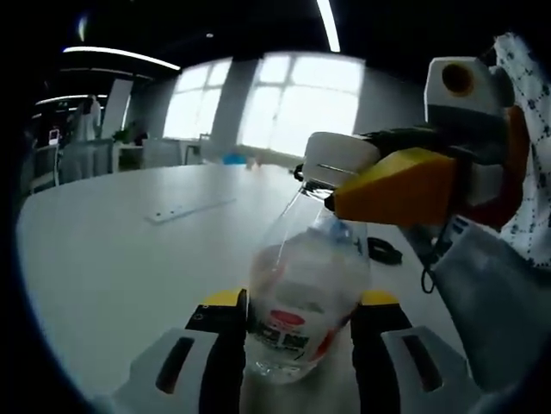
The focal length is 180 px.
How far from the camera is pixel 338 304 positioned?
0.234ft

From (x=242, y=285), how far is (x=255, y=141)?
2785 millimetres

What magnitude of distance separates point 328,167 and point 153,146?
1.597 meters

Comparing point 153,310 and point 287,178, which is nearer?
point 153,310

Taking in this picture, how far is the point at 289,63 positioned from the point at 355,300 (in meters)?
3.207

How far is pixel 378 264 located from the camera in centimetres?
34.8

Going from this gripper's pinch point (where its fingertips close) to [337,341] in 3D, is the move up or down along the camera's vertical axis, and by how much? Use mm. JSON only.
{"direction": "down", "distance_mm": 89}

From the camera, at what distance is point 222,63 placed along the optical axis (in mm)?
2428

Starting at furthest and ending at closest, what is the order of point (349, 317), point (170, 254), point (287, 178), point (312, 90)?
point (312, 90) → point (287, 178) → point (170, 254) → point (349, 317)

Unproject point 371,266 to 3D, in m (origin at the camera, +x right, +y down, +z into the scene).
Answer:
(0.159, 0.106, 0.336)

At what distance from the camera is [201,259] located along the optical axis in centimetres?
24.0

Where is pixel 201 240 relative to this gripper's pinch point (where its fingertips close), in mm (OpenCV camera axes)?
(-155, -4, 162)

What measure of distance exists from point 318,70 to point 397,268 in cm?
286.9

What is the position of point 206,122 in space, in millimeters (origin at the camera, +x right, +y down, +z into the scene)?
(-1606, -1668, 2810)

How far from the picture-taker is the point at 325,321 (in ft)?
0.235

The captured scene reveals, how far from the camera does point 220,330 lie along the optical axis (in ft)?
0.205

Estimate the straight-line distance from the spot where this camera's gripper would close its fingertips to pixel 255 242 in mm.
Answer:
216

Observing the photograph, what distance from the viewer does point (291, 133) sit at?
2487 millimetres

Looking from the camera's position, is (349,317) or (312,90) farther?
(312,90)

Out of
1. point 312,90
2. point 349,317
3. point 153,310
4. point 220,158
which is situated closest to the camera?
point 349,317

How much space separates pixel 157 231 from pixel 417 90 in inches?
121.72

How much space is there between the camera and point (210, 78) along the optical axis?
256.7 cm

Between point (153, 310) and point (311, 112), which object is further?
point (311, 112)

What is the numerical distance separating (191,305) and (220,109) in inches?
131.27

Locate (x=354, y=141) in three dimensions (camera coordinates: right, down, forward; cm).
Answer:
(2.2, -2.5, 5.8)

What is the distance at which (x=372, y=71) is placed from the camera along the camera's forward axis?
185.6 cm

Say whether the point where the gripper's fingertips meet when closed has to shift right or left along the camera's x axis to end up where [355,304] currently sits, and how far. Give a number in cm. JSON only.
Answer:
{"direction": "right", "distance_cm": 3.3}
